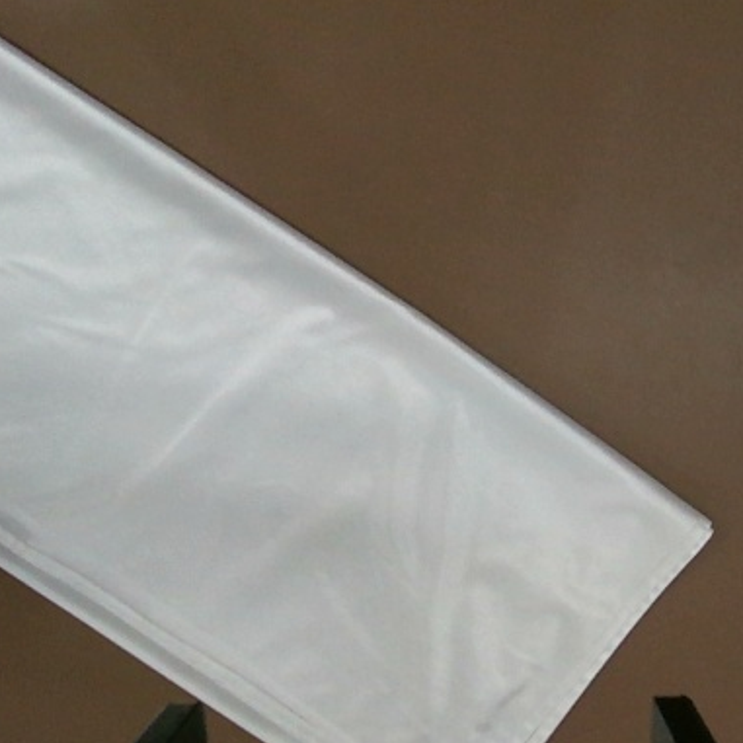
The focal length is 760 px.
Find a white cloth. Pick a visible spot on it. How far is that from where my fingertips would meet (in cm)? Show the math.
Where the fingertips would meet: pixel (432, 708), depth ≈ 16.4 cm
White cloth: pixel (155, 402), depth ≈ 59.4 cm
Ahead = object depth - fingertip depth = 59.4 - 16.4 = 43.0 cm
Right of the fingertips ≈ -24.8 cm
Down from the fingertips ≈ -8.5 cm
Straight-line distance = sqrt(ahead^2 + right^2 + down^2) = sqrt(43.0^2 + (-24.8)^2 + (-8.5)^2) = 50.4 cm
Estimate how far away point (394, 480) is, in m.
0.590
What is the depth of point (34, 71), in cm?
57.0
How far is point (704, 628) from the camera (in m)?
0.593
